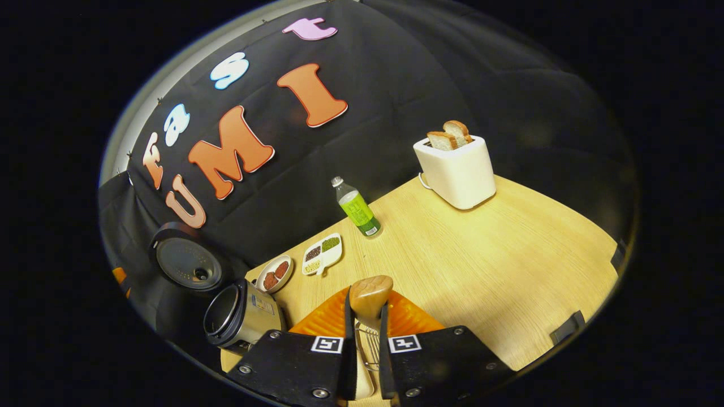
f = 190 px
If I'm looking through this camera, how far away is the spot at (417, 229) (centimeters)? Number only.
42.3
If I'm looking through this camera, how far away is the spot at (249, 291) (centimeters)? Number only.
31.5
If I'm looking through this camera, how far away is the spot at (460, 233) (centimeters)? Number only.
32.4
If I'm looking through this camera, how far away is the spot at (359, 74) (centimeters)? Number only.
48.8
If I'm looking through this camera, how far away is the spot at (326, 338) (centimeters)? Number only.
6.4
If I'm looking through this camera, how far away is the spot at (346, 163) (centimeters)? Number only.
65.3
